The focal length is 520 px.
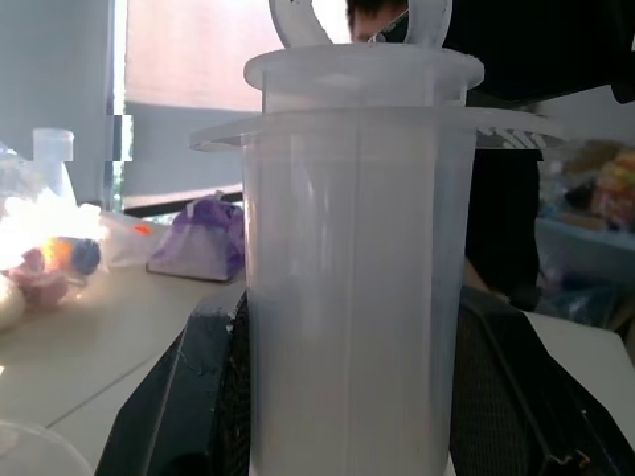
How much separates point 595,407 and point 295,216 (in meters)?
0.046

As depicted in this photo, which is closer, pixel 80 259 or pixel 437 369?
pixel 437 369

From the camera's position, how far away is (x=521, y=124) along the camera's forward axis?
7.5 centimetres

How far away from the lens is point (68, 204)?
2.123 ft

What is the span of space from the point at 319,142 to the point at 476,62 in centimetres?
2.9

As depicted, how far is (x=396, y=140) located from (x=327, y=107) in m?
0.013

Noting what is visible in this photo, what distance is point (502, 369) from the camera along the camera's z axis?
0.069 m

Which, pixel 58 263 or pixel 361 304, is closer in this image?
pixel 361 304

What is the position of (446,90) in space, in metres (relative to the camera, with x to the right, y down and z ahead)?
(0.020, -0.023, 0.082)

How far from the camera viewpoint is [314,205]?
0.250 ft

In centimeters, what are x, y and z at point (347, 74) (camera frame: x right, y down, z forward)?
(0.4, -2.4, 7.7)

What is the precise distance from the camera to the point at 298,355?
3.18 inches

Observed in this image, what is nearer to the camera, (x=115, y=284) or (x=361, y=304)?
(x=361, y=304)

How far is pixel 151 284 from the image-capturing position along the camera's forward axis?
1.842ft

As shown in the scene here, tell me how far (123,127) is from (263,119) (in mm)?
1140

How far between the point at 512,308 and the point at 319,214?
0.107ft

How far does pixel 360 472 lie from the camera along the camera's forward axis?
0.082m

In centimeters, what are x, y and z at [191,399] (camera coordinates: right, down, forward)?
(-1.6, 2.0, 6.4)

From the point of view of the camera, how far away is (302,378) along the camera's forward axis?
81 mm

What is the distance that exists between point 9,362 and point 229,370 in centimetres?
38.3

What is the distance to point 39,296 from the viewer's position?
1.448ft
